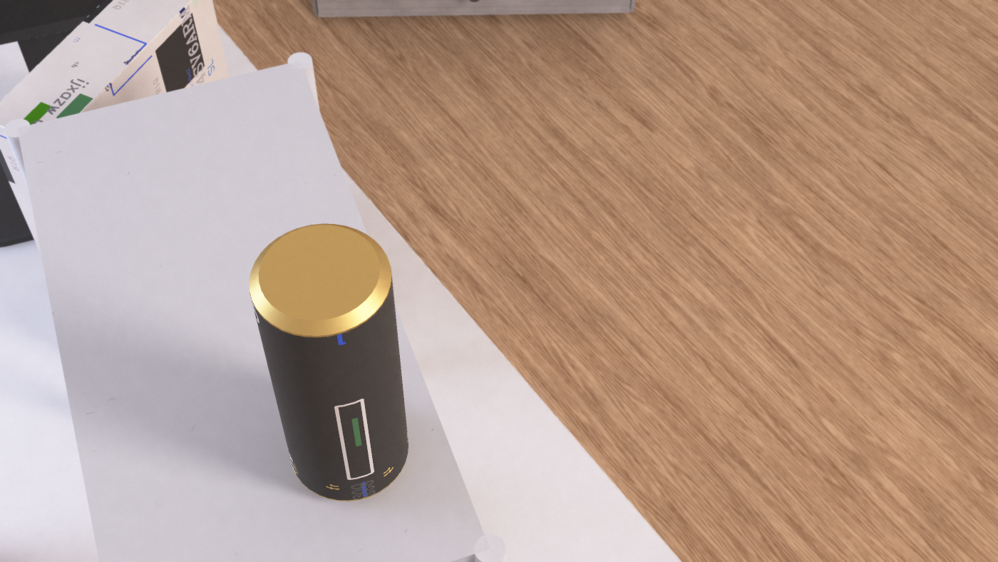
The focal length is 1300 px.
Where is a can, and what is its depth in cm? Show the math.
Pixel: (333, 357)
Endpoints: (268, 369), (399, 356)
Span in the image = √((399 − 268)² + (369 − 356)²) = 132 px
Real span ≈ 5.1 cm
Depth = focal length × real span ÷ span in the image = 1300 × 5.1 ÷ 132 = 50.2 cm
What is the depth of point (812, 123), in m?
2.041
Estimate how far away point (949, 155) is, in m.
2.002
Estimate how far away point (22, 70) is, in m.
1.214
